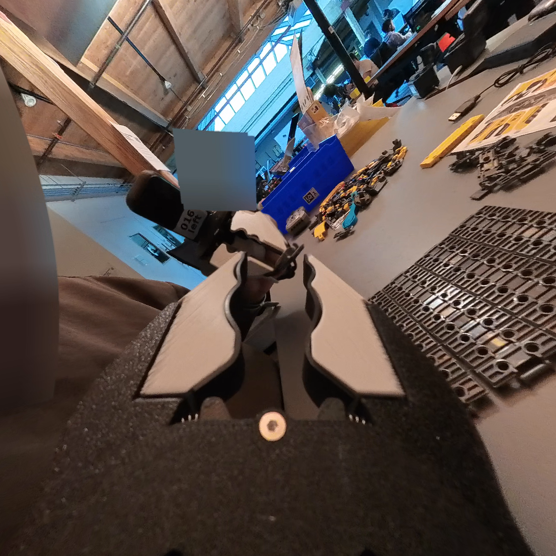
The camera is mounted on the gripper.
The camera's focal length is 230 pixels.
Question: Identify whichever of point (359, 288) and point (296, 27) lies farther from the camera.
(A) point (296, 27) (B) point (359, 288)
Answer: A

Question: Compared with point (157, 2), is point (204, 327) closer to the camera?
(A) Yes (B) No
Answer: A

Question: At what distance from the camera does point (139, 293) appear?
(A) 255mm (B) 380mm
Answer: B

